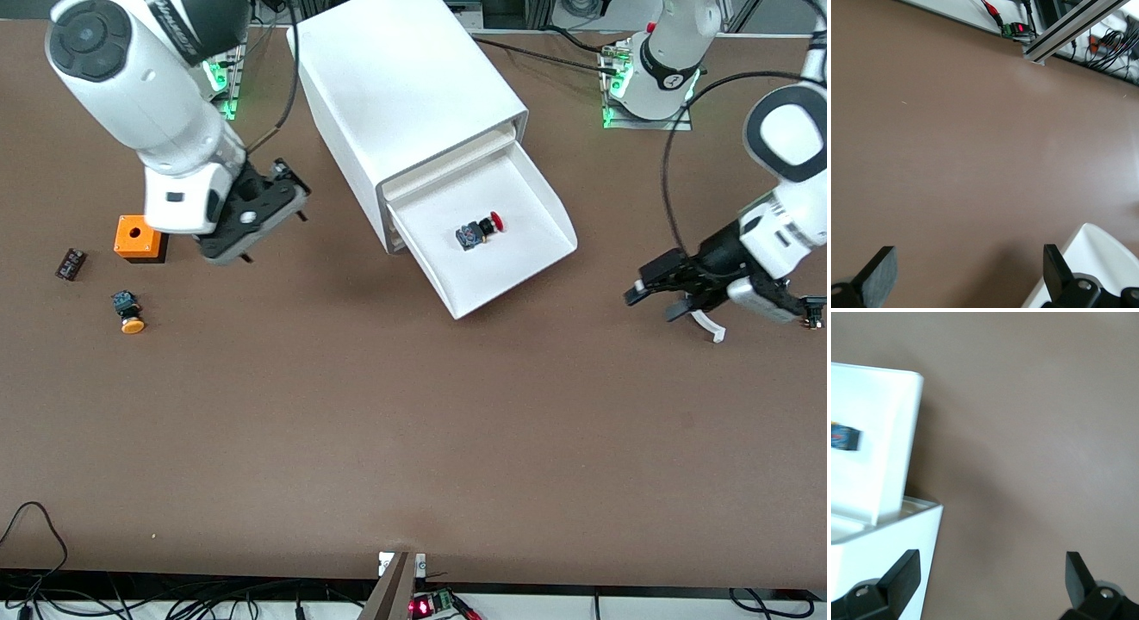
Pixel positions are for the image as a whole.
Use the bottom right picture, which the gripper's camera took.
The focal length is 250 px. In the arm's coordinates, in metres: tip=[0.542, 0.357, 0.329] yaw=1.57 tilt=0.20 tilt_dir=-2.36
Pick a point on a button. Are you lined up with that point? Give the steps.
Button: at (833, 434)
Spot straight below the gripper: (1028, 500)
Gap right in the image ≈ -0.272 m
Gap up in the image ≈ 0.114 m
Image right, in the arm's axes = (cos(yaw), sin(yaw)) = (cos(1.57), sin(1.57)) = (0.001, 1.000)
Image up, in the arm's axes = (-sin(yaw), cos(yaw)) = (-1.000, 0.001)
Move = gap right · image right + gap up · image up = -0.272 · (0.001, 1.000) + 0.114 · (-1.000, 0.001) = (-0.114, -0.272) m
New position = tip + move = (0.542, 0.357) + (-0.114, -0.272) = (0.428, 0.085) m
Distance to move = √((-0.114)² + (-0.272)²) = 0.295 m
Lined up (within 0.02 m)? 0.295 ≥ 0.02, so no
